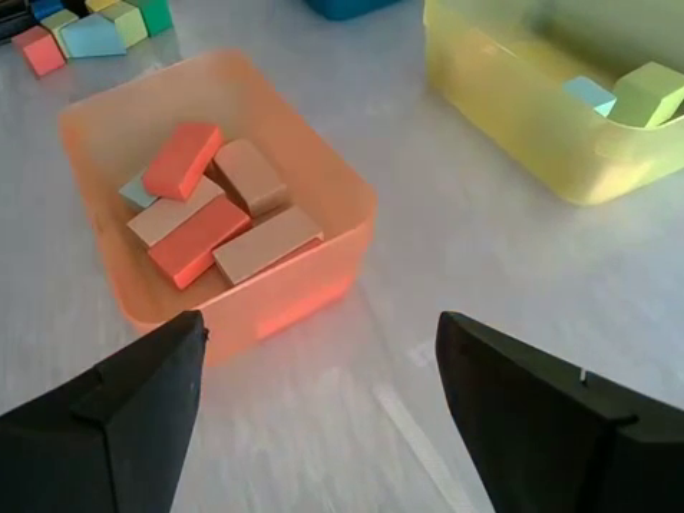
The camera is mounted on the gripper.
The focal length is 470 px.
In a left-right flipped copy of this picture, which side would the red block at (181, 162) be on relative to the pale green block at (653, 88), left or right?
right

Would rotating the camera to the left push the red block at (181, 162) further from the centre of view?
no

